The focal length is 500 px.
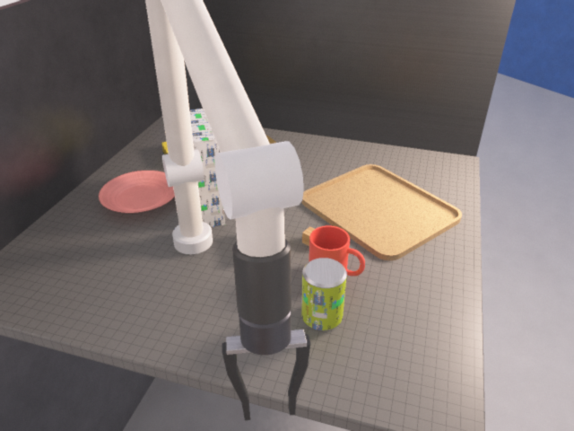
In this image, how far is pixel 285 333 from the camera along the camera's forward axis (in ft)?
1.74

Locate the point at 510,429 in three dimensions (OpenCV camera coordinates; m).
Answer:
(0.766, 0.732, 1.708)

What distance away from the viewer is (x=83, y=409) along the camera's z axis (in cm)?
145.4

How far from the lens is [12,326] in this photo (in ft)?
2.89

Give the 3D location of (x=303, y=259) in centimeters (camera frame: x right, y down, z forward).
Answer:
(3.4, 9.0, 103.0)

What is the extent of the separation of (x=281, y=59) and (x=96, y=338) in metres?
1.03

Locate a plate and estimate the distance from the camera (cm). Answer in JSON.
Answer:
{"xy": [136, 191], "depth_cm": 123.0}

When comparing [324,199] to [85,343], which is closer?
[85,343]

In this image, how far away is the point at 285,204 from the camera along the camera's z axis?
46.0cm

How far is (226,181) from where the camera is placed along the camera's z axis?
1.439 ft

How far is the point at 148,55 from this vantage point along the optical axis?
1.47 m

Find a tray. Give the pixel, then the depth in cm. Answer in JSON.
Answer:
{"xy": [381, 211], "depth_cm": 116.4}

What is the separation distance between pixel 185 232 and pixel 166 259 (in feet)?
0.23

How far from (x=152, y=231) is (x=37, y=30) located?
19.01 inches

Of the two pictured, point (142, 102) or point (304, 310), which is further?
point (142, 102)

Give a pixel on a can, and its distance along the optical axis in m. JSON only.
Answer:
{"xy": [323, 294], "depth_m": 0.818}

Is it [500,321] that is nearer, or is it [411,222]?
[411,222]

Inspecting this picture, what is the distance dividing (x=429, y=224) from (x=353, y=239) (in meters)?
0.18

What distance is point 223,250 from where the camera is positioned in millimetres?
1054

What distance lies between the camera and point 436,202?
119.1cm
